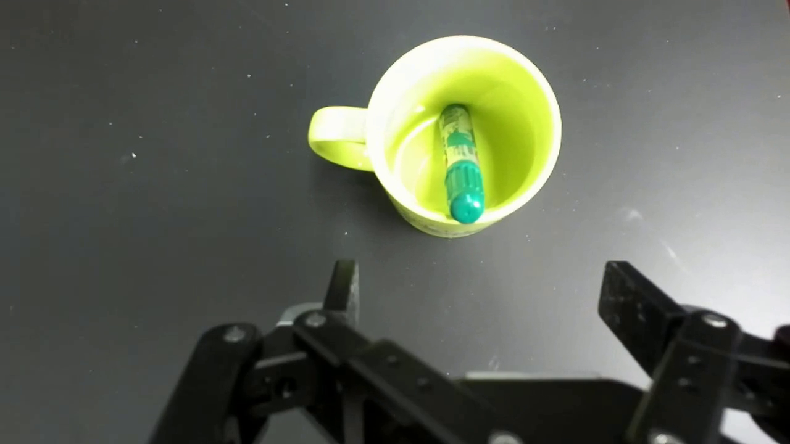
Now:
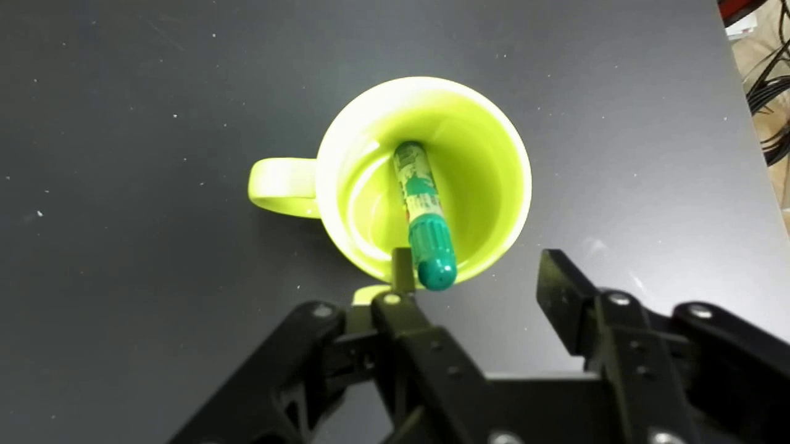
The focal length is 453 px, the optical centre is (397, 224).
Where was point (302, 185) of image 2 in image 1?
[355, 132]
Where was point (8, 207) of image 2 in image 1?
[109, 148]
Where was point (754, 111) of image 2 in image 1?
out of view
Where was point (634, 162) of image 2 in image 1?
[678, 136]
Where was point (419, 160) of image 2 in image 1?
[462, 119]
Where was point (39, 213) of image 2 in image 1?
[133, 155]
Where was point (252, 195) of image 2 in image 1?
[311, 139]
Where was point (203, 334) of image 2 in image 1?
[262, 268]
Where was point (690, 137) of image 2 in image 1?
[740, 114]
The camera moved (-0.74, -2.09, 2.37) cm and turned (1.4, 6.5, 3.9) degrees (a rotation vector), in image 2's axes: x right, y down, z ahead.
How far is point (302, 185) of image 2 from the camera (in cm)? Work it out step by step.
Match in image 1: (355, 132)
Lens distortion: small
Without the rotation = (355, 132) rotated by (-1.4, -6.5, -3.9) degrees = (297, 147)
Parallax in y = 147 − 185 = -38 px
Pixels from centre = 147 − 224 = -77 px
Depth = (focal length × move down − pixels from centre × move ahead) / parallax = (453 × (-2.09) − (-77) × 2.37) / (-38) = (-946.77 − (-182.49)) / (-38) = -764.28 / (-38) = 20.1 cm
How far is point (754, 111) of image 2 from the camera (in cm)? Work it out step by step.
Match in image 1: out of view, so can't triangulate
Estimated depth ≈ 100.7 cm
